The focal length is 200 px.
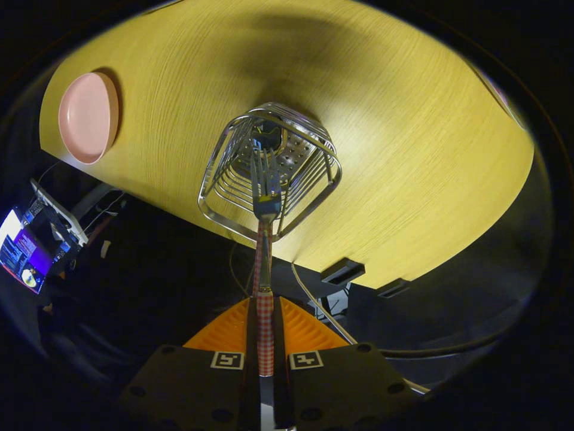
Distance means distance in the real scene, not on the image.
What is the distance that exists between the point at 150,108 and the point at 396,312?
66.1 cm

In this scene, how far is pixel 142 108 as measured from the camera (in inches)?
6.33

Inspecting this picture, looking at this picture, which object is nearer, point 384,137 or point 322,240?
point 384,137

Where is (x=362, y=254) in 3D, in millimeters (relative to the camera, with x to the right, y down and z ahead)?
(131, 76, 316)

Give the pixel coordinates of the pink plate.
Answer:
[88, 118]

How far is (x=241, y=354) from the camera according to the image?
59 mm

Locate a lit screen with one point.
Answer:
(21, 251)

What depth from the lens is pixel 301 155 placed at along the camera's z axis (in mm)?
198

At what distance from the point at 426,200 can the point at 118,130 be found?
45.3 centimetres

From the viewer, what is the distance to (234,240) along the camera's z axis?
1.139 ft

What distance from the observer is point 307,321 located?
100 mm

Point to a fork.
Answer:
(265,240)

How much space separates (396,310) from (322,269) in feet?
0.86

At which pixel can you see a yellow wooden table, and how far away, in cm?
(388, 137), 16.8 cm

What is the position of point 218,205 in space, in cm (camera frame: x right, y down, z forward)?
(-10.0, -1.8, 27.6)

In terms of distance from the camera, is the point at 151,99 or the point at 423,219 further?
the point at 423,219

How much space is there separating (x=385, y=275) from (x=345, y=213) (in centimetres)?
22.1

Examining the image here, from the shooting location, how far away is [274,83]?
145mm

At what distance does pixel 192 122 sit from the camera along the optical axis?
0.594ft

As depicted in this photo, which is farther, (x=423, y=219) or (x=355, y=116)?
(x=423, y=219)

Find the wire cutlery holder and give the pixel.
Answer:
(296, 152)

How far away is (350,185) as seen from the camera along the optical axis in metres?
0.22
